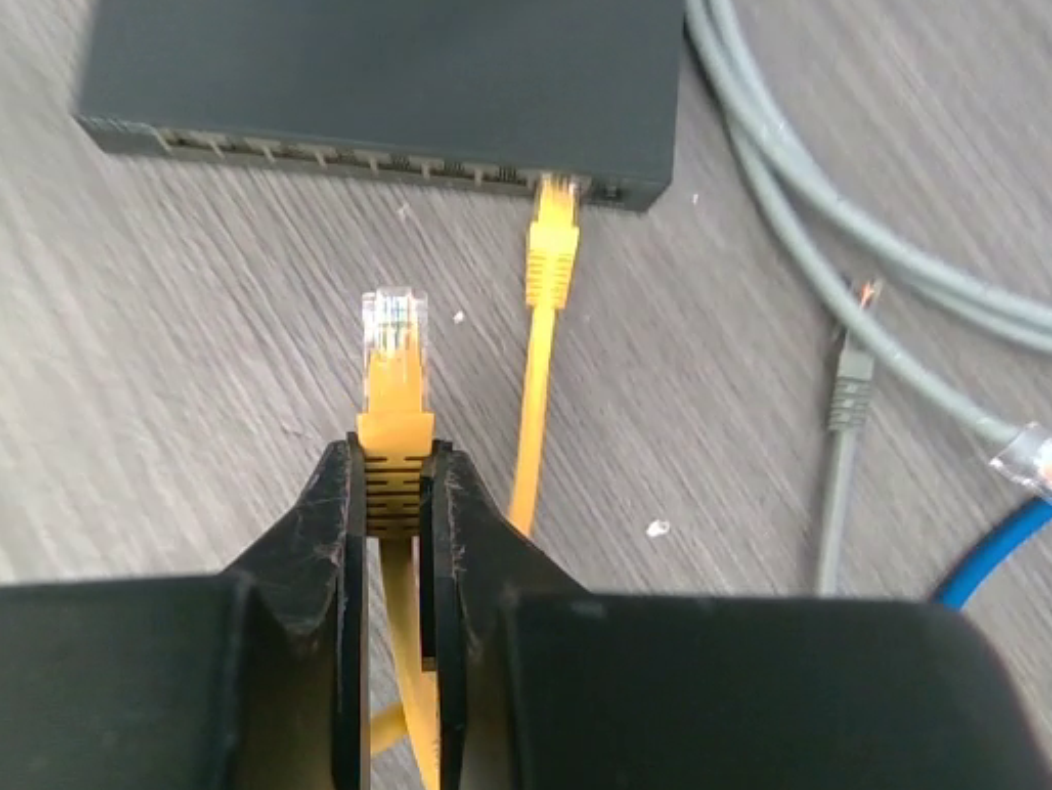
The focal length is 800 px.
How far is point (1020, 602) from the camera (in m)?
0.22
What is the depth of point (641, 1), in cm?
21.5
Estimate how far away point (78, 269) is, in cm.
22.7
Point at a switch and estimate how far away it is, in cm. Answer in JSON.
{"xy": [379, 27], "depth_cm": 21.2}
